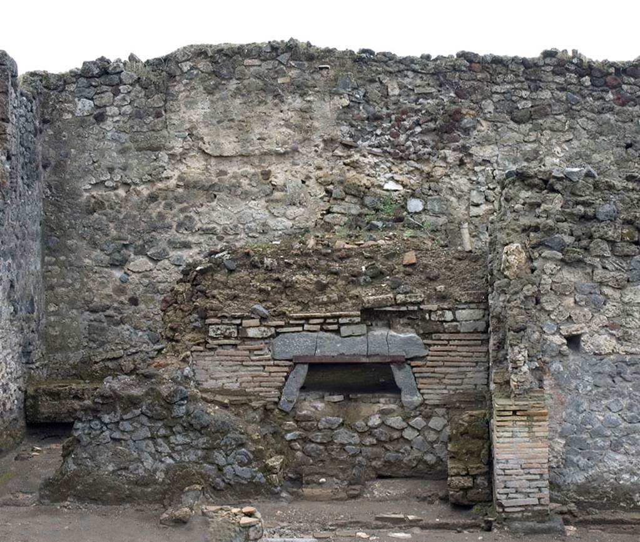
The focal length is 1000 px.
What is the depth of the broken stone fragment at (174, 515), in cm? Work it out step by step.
Endpoints: (160, 517), (192, 515)
Physical span: about 26.9 cm
Span in the image = sqrt((192 - 160)^2 + (517 - 515)^2) = 32 px
Distance from the camera = focal length * physical span / span in the image = 1000 * 26.9 / 32 = 840.6 cm
